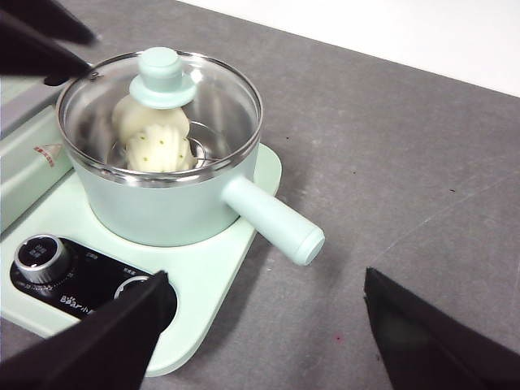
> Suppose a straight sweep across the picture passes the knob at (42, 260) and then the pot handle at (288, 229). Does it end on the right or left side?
Right
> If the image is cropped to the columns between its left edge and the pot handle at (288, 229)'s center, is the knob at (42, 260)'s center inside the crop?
Yes
